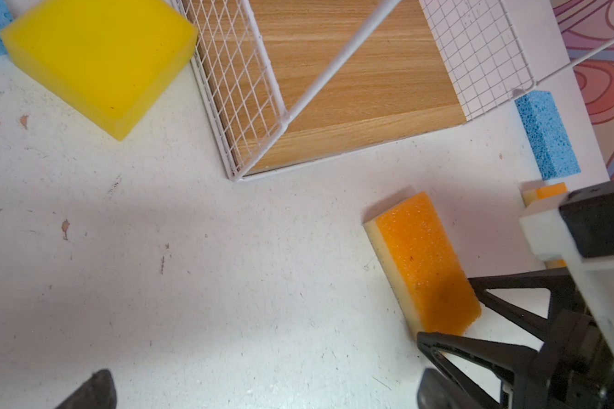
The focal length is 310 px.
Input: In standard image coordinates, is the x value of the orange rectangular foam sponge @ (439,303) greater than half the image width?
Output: yes
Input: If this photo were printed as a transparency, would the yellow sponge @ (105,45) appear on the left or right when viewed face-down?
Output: right
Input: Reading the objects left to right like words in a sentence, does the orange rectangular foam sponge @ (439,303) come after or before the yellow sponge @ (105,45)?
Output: after
